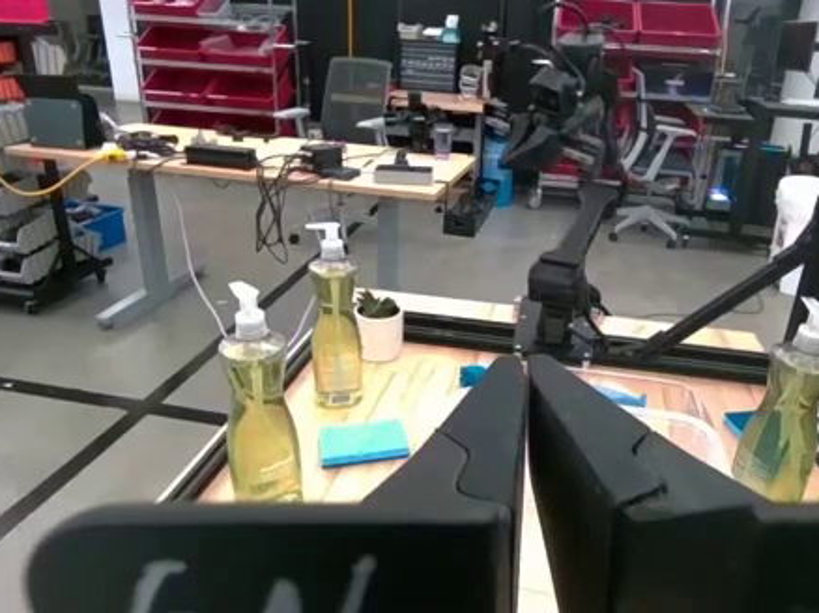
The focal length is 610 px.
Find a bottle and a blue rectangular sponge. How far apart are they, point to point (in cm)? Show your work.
Bottle: at (776, 447), depth ≈ 62.7 cm
Blue rectangular sponge: at (352, 443), depth ≈ 72.4 cm
Difference across the image ≈ 46.1 cm
Depth difference = 72.4 − 62.7 = 9.7 cm
Distance = √(difference across the image² + depth difference²) = √(46.1² + 9.7²) = 47.1 cm
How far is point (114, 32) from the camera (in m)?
5.07
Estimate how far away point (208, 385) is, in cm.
229.1
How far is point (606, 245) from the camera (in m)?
3.99
